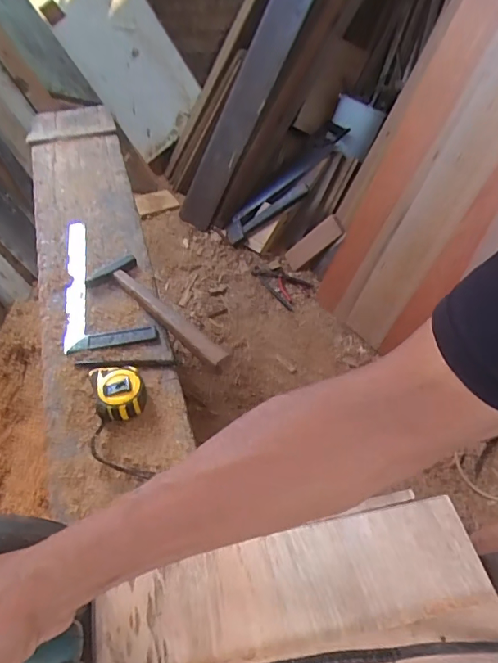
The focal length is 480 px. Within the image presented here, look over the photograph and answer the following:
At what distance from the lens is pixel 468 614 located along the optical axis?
0.43m

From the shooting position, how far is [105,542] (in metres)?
0.28

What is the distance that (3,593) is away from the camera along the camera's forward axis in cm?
26.5

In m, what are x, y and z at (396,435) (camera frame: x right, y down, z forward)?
(0.088, 0.062, 0.285)

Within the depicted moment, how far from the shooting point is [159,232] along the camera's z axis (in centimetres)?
161.0

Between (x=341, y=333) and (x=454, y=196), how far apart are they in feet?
1.64

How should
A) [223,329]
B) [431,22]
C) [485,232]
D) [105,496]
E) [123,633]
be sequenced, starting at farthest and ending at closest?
[431,22], [223,329], [485,232], [105,496], [123,633]

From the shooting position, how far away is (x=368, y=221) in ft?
5.09

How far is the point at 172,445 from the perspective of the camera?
0.58 metres

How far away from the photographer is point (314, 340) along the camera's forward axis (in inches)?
57.88

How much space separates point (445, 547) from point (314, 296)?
1.15 metres

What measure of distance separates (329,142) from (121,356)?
124.2 cm

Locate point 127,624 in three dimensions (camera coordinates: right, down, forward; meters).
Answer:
(-0.108, 0.259, 0.423)

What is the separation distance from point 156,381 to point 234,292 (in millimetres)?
881

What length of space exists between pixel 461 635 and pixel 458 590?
40mm

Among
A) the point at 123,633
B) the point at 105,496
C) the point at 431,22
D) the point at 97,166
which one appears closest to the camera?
the point at 123,633

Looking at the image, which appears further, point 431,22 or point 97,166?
point 431,22

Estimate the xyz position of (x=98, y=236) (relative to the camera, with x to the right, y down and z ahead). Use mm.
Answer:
(-261, -164, 831)

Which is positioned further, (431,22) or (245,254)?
(431,22)

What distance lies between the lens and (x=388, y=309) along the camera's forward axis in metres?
1.46

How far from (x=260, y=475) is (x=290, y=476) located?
0.061ft

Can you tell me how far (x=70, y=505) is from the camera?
53.6 cm
